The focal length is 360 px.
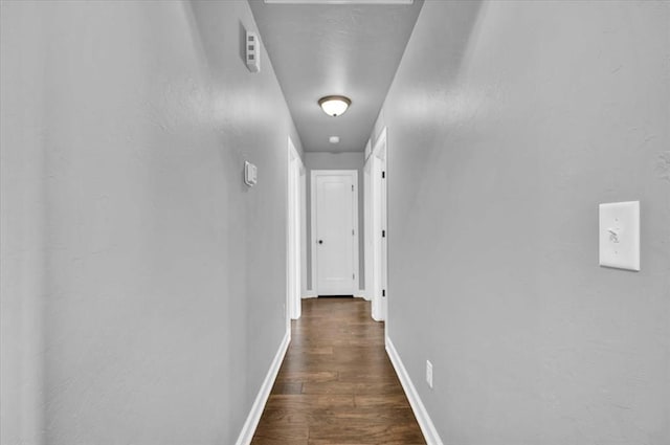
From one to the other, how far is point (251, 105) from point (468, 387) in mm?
1797

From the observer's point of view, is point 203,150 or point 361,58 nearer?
point 203,150

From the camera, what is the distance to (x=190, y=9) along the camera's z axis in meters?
1.22

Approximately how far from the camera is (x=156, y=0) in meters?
0.99

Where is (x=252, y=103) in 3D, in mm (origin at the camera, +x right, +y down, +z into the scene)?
(-483, -702, 2096)

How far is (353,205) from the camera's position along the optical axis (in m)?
5.81

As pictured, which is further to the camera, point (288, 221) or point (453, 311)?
point (288, 221)

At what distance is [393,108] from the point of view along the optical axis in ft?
10.0

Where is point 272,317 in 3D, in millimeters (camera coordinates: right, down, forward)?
(-473, 723, 2703)

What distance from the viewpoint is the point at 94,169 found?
0.74 meters

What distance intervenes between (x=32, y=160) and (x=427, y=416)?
6.69 ft

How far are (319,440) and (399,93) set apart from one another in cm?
241

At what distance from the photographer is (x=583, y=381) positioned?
765 mm

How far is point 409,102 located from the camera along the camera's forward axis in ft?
7.88

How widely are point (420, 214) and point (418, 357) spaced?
2.87 ft

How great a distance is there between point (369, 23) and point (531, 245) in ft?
6.10

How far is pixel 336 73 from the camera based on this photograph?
2939 mm

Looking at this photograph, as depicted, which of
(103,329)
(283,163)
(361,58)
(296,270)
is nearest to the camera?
(103,329)

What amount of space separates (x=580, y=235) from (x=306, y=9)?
1.98 m

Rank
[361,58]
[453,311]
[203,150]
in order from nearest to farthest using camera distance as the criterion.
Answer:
[203,150] < [453,311] < [361,58]

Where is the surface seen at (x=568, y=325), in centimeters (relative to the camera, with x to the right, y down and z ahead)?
(53, 23, 81)

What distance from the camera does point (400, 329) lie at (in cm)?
273

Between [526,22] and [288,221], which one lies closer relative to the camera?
[526,22]
